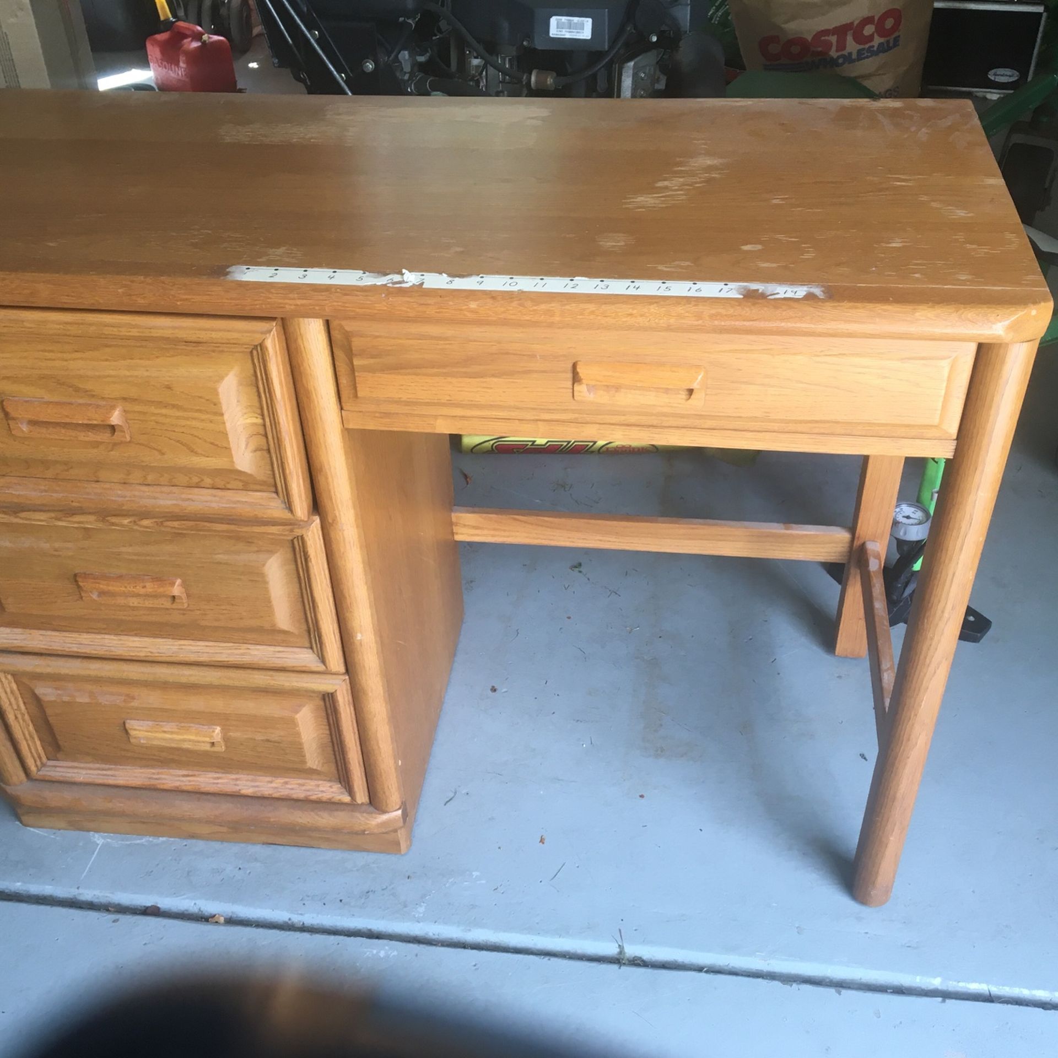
The drawer pull handle at pixel <639, 384>, length end to end in m?
Answer: 0.11 m
Quick check: the red gas can at pixel <190, 60> wider than 0.5 m? Yes or no?
Answer: no
0.08 m of clearance, enough for the desk leg at pixel <942, 608>? Yes or no?
Answer: yes
Can u tell how long the paper measuring tape at pixel <511, 281> is
In m, please.
Answer: 0.50 m
What's the distance to the desk leg at pixel <942, 608> from the camera position in m?
Answer: 1.47 m
Who is nearer to the camera, the red gas can at pixel <190, 60> or the desk drawer at pixel <643, 382>?
Answer: the desk drawer
The paper measuring tape at pixel <511, 281> — depth in m?
Answer: 1.33 m
